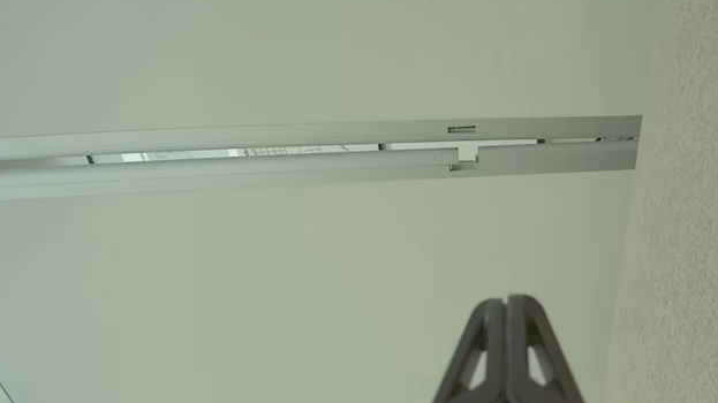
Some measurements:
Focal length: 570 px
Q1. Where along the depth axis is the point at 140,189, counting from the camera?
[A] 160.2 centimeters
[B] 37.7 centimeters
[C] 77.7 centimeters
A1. C

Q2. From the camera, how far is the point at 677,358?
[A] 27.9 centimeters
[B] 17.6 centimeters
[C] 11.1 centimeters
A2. A

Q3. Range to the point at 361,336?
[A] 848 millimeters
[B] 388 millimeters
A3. A

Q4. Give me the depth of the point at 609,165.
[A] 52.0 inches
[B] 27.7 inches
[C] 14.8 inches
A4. B

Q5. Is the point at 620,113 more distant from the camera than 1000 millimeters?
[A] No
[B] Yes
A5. A

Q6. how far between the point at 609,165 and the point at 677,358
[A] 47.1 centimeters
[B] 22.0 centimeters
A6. A

